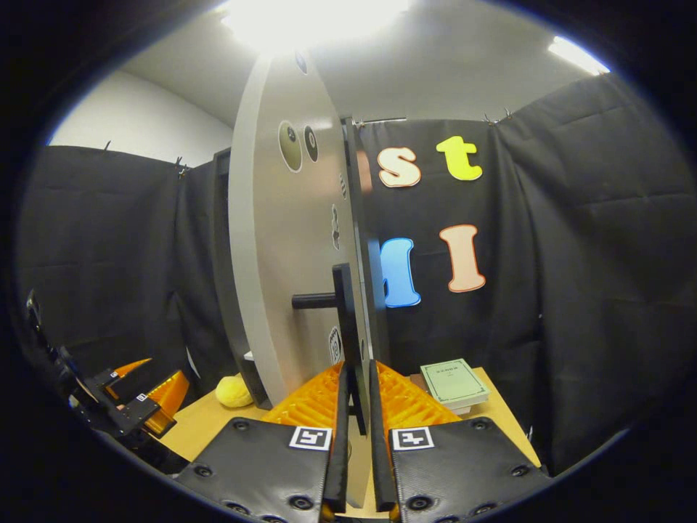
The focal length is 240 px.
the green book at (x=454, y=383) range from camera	54 cm
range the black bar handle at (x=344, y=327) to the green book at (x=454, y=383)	65 cm
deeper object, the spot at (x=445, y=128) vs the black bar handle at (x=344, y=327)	the spot at (x=445, y=128)
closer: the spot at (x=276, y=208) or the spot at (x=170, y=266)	the spot at (x=276, y=208)
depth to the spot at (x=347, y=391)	10 cm
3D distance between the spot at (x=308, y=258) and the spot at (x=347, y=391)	10 cm
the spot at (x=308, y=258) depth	16 cm
